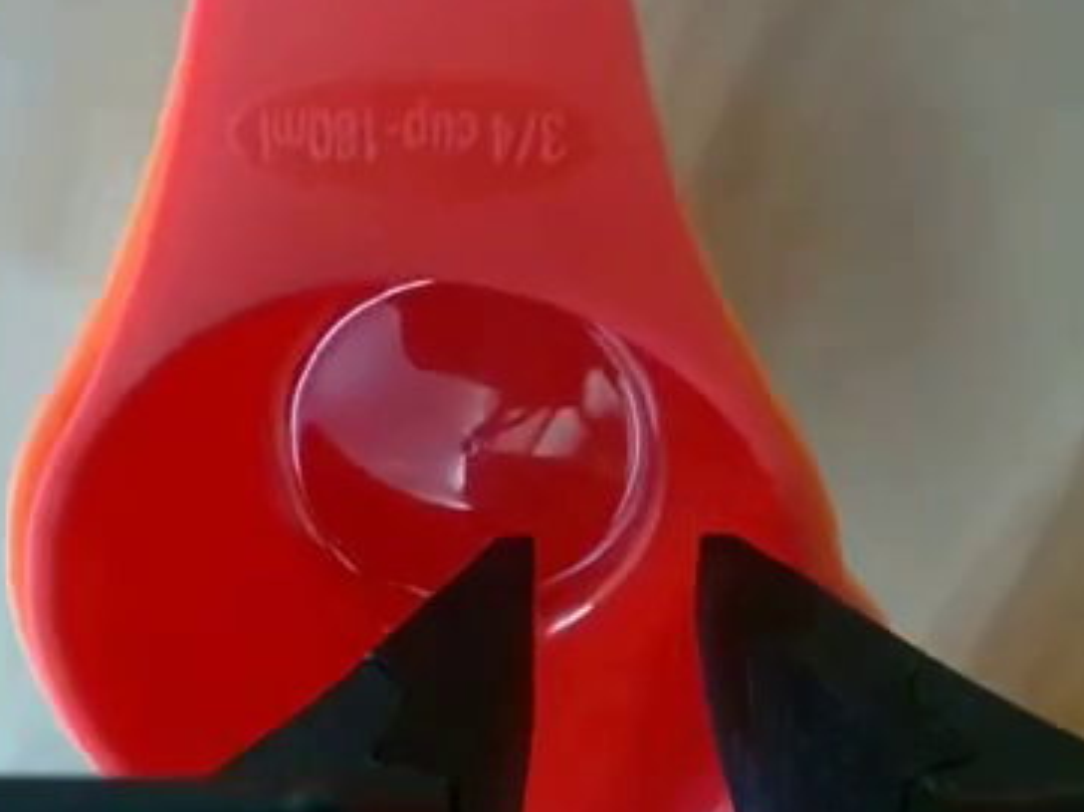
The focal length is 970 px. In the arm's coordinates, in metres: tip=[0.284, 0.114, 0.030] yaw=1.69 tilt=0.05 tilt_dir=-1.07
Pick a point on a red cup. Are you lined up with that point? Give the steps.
Red cup: pixel (407, 365)
Where the gripper would land: (620, 483)
Gap right in the picture ≈ -0.029 m
Gap up in the picture ≈ 0.017 m
Picture right, in the arm's axes = (cos(yaw), sin(yaw)) = (cos(1.69), sin(1.69)) = (-0.119, 0.993)
Picture up, in the arm's axes = (-sin(yaw), cos(yaw)) = (-0.993, -0.119)
Move = gap right * picture right + gap up * picture up = -0.029 * (-0.119, 0.993) + 0.017 * (-0.993, -0.119) = (-0.013, -0.031) m
Goal = tip + move = (0.284, 0.114) + (-0.013, -0.031) = (0.271, 0.083) m
Length of the move = sqrt((-0.013)^2 + (-0.031)^2) = 0.034 m
Lined up (within 0.02 m)? 0.034 >= 0.02, so no
